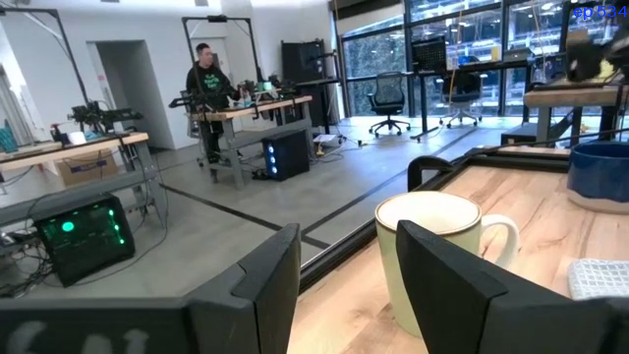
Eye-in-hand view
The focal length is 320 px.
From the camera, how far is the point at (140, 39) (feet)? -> 15.2 feet
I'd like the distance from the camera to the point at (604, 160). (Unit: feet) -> 1.5 feet
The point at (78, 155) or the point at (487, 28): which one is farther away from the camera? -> the point at (487, 28)
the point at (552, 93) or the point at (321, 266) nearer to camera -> the point at (321, 266)
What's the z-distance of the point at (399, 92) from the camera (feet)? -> 15.5 feet
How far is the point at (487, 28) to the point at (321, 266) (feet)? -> 15.7 feet
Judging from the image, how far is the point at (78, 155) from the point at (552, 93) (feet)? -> 9.3 feet
